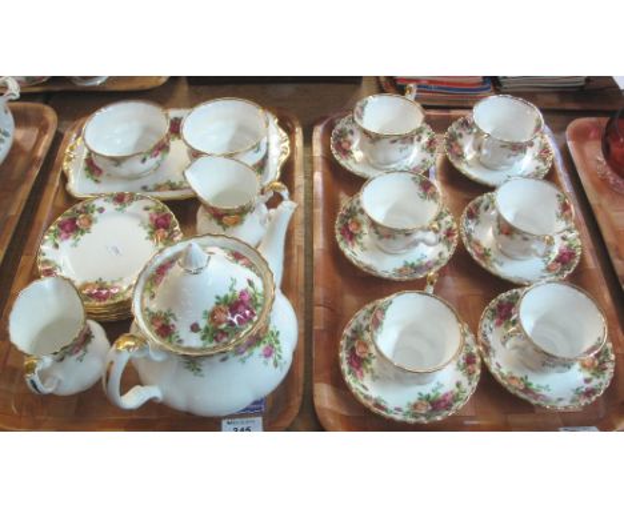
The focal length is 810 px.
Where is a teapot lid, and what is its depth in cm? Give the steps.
Pixel: (204, 295)
Opposite edges: (134, 313), (272, 277)
Size in pixels = √((272 - 134)² + (313 - 277)²) = 143 px
Real size ≈ 12.5 cm
Depth = focal length × real size / size in pixels = 810 × 12.5 / 143 = 70.8 cm
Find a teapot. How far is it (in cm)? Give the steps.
Pixel: (210, 325)
Opposite edges: (135, 408), (295, 205)
Size in pixels = √((295 - 135)² + (408 - 205)²) = 258 px
Real size ≈ 23.0 cm
Depth = focal length × real size / size in pixels = 810 × 23.0 / 258 = 72.2 cm
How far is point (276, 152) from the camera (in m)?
1.004
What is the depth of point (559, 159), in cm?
102.9
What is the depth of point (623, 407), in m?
0.828
